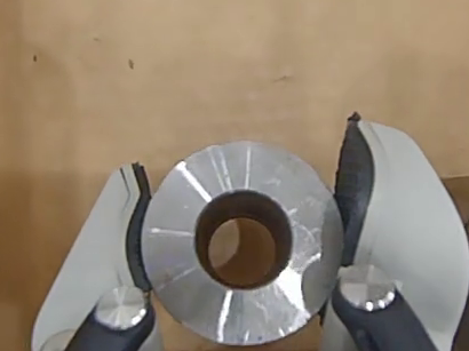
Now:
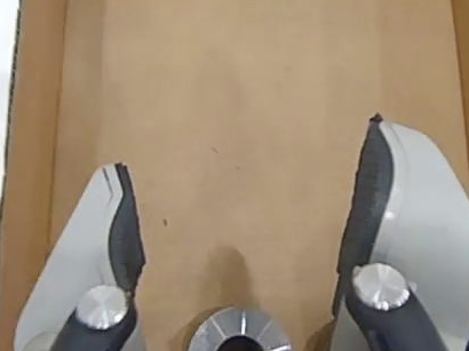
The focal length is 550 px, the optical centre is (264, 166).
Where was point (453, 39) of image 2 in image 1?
out of view
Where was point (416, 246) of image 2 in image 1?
moved
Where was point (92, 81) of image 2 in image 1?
out of view
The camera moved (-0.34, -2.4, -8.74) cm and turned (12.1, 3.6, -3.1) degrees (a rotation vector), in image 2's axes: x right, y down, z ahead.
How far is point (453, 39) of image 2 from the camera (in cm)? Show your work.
Same point in image 1: out of view, so can't triangulate
Depth ≈ 29.5 cm
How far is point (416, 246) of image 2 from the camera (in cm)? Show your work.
Same point in image 1: it moved, so can't triangulate
Depth ≈ 9.7 cm
